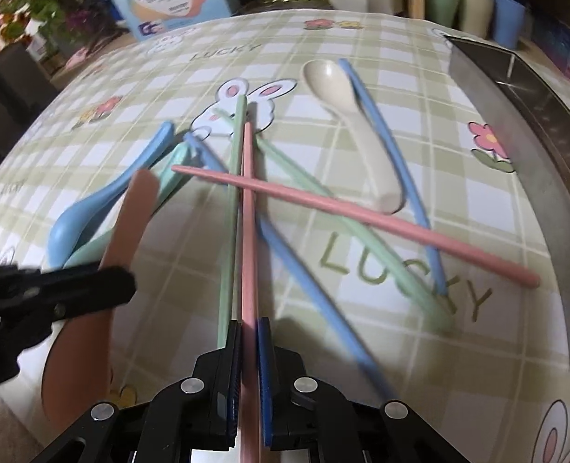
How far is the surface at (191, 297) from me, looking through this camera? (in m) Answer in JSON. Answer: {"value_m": 0.139}
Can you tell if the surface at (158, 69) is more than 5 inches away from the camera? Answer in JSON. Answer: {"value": true}
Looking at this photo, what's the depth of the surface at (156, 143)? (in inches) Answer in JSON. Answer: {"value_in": 7.8}
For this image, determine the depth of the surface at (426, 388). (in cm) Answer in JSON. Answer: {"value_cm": 10.1}
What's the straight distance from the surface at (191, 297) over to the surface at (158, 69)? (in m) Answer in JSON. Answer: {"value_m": 0.337}
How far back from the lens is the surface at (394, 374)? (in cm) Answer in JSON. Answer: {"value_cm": 10.7}
